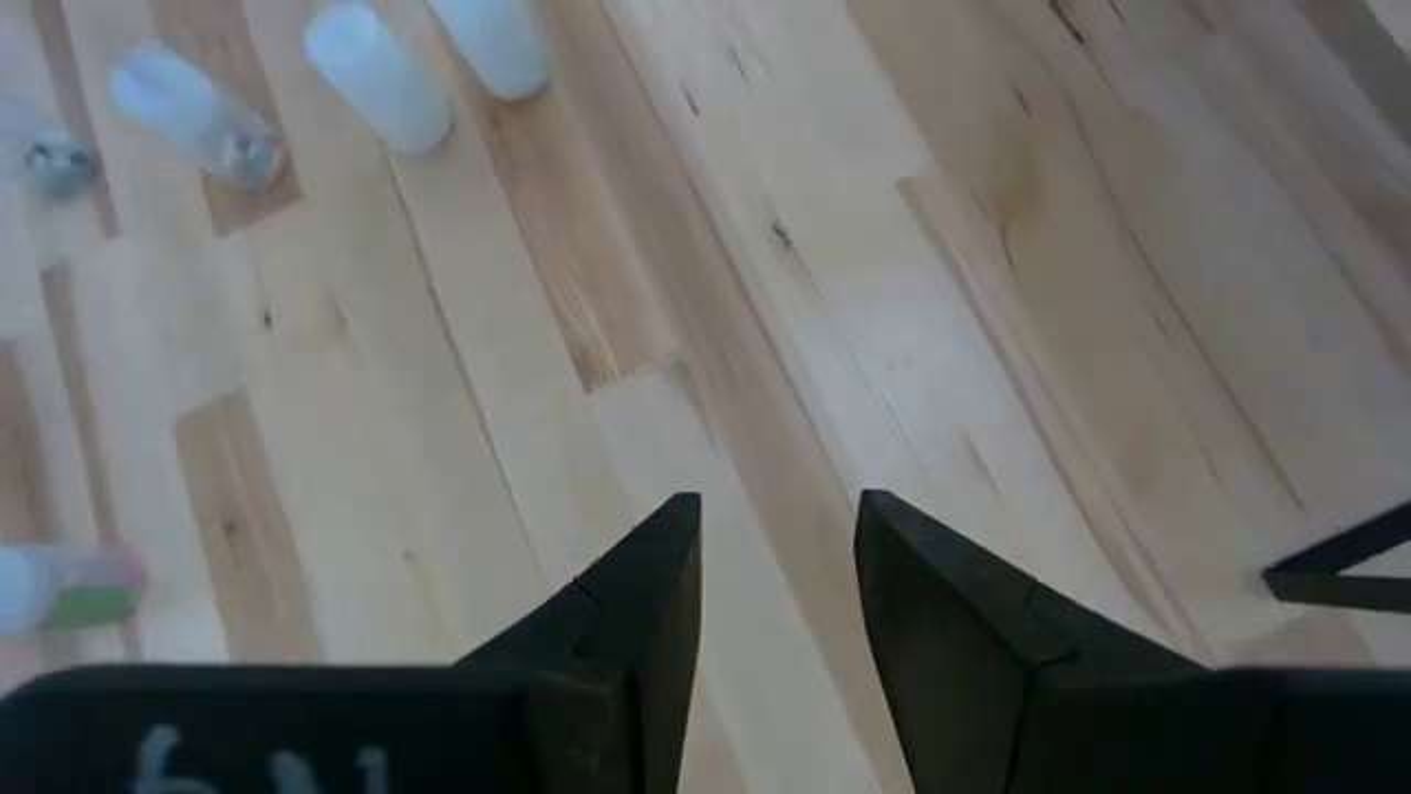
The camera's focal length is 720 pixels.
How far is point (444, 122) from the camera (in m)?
0.326
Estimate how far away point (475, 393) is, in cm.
30.2
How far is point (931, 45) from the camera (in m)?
0.312
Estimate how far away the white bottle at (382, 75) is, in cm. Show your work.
Real span ~ 3.1 cm
Edges: (351, 105), (407, 52)
Span in pixels = sqrt((407 - 351)**2 + (105 - 52)**2) = 77 px
Depth = focal length * real span / span in pixels = 720 * 3.1 / 77 = 29.0 cm
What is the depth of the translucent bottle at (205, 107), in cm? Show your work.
Real span ~ 3.0 cm
Edges: (178, 146), (220, 86)
Span in pixels = sqrt((220 - 178)**2 + (146 - 86)**2) = 73 px
Depth = focal length * real span / span in pixels = 720 * 3.0 / 73 = 29.6 cm
